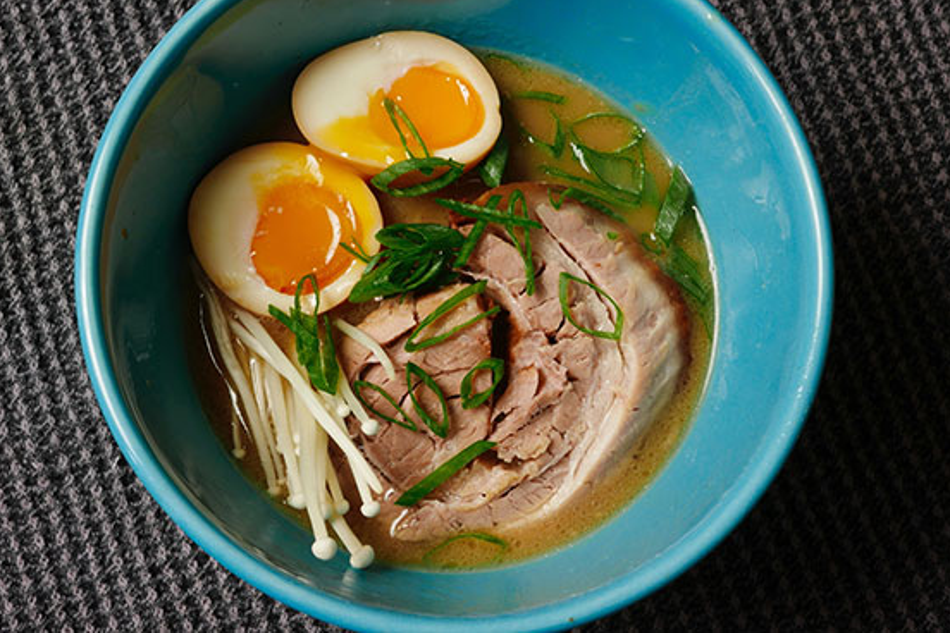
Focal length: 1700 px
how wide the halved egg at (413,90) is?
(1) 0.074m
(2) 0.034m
2
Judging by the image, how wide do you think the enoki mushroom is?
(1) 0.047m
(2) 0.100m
1
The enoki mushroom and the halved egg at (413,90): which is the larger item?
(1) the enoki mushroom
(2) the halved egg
1
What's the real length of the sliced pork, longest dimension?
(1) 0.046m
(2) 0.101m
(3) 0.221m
2
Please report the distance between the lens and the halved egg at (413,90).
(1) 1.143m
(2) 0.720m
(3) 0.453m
3
